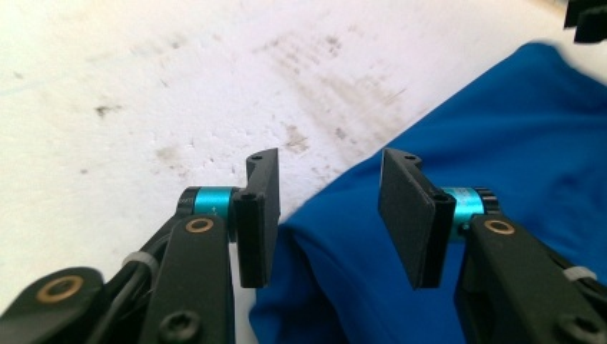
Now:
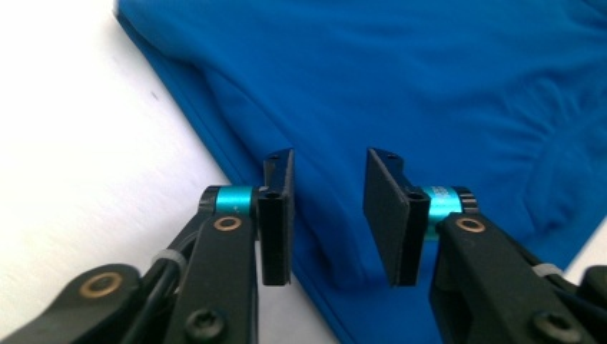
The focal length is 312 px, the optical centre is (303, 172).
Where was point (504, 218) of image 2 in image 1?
hidden
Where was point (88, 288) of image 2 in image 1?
on the gripper
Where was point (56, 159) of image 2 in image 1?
out of view
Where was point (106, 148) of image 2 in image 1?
[31, 226]
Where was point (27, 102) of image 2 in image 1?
out of view
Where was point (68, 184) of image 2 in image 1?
out of view
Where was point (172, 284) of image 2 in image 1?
on the gripper
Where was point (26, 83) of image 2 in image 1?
out of view
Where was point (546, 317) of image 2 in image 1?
on the gripper
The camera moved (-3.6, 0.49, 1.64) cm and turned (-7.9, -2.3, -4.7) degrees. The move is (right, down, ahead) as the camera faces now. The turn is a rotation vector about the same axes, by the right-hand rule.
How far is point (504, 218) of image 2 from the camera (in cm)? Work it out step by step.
In image 1: hidden, so can't triangulate
Depth: about 15.6 cm
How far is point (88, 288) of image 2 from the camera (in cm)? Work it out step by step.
In image 1: it moves with the camera, so can't triangulate
Depth: about 5.5 cm
